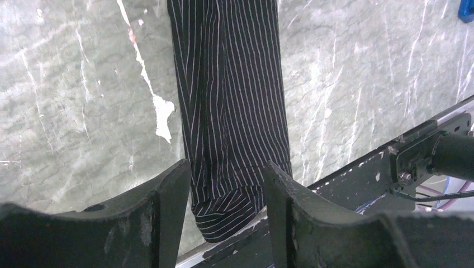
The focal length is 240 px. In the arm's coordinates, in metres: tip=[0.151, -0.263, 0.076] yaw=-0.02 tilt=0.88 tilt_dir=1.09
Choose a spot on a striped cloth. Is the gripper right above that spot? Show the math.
Striped cloth: at (226, 41)
Where the gripper would land: (198, 149)
Gap right in the image ≈ 0.027 m
Gap up in the image ≈ 0.090 m
Image right, in the arm's axes = (cos(yaw), sin(yaw)) = (cos(-0.02), sin(-0.02)) = (1.000, -0.020)
Image up, in the arm's axes = (-sin(yaw), cos(yaw)) = (0.020, 1.000)
Move = gap right · image right + gap up · image up = 0.027 · (1.000, -0.020) + 0.090 · (0.020, 1.000) = (0.029, 0.089) m
Target = tip + move = (0.151, -0.263) + (0.029, 0.089) = (0.180, -0.174) m
Distance to move = √(0.029² + 0.089²) = 0.094 m
Lined up (within 0.02 m)? 0.094 ≥ 0.02, so no
